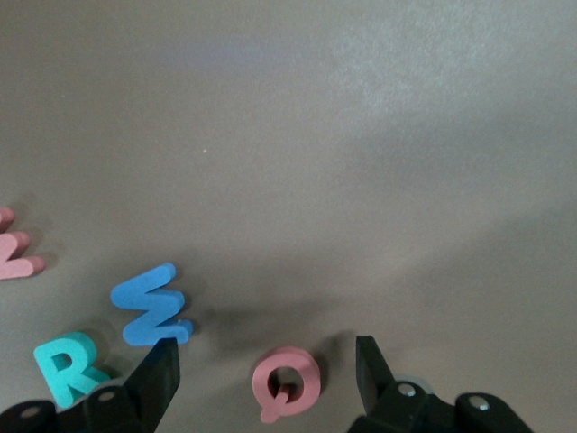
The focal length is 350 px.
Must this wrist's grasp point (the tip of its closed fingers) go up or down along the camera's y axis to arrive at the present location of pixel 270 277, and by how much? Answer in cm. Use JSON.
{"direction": "up", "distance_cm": 3.1}

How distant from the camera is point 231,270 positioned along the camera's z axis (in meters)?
0.17

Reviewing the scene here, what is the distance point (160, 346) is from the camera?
140 millimetres

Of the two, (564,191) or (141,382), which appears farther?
(564,191)

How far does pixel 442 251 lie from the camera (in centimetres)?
16.3

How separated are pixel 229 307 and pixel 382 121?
114 millimetres

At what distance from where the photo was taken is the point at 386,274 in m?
0.17

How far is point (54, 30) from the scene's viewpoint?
0.16m

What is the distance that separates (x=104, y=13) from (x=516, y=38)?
0.607ft

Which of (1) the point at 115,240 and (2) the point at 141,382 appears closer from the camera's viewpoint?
(2) the point at 141,382

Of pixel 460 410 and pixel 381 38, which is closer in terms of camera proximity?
pixel 460 410

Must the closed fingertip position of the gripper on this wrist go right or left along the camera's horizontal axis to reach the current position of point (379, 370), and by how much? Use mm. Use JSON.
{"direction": "right", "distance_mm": 42}

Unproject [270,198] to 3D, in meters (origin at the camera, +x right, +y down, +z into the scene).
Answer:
(-0.010, -0.009, 0.164)

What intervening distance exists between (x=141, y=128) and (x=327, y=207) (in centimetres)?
9.5

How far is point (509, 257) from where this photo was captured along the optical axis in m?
0.16

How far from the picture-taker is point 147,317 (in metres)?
0.17

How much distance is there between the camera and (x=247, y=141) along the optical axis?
0.530ft

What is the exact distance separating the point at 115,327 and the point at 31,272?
1.84 inches

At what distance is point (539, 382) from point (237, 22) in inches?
8.78

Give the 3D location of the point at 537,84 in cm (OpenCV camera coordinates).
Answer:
(11.0, -5.9, 15.3)

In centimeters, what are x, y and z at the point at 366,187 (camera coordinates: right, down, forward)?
(3.5, -1.4, 16.2)

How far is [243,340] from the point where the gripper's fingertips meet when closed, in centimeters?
1.5

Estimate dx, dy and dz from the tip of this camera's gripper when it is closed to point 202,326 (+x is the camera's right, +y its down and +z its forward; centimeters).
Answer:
(-3.3, -0.6, 0.9)

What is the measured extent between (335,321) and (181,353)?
0.08 m

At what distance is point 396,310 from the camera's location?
16.8cm
